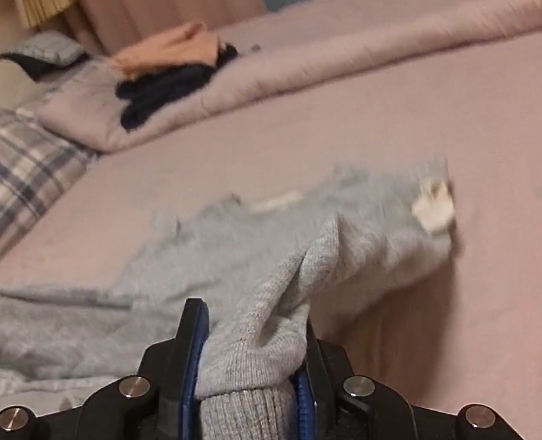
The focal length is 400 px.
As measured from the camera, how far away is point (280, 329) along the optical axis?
0.325 feet

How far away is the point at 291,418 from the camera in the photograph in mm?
83

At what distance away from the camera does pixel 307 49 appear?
0.776 meters

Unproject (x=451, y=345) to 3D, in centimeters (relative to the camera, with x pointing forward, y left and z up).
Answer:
(24.1, -12.0, -8.3)

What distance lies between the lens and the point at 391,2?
0.916 metres

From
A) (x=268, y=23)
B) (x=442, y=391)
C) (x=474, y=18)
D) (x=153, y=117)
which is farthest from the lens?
(x=268, y=23)

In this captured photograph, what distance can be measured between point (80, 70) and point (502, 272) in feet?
4.913

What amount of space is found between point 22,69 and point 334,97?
3.944ft

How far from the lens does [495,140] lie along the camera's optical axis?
0.402 metres

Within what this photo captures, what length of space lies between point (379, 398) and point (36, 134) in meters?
1.165

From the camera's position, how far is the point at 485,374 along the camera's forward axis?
21.4 centimetres

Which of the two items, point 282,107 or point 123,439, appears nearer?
point 123,439

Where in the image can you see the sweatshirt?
(246,243)

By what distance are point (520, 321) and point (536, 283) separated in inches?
1.42

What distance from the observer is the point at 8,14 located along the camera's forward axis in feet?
4.654

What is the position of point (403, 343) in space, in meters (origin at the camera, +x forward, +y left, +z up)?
(0.260, -0.092, -0.085)

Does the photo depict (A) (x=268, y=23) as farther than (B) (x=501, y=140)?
Yes

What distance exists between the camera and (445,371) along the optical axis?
0.229 meters
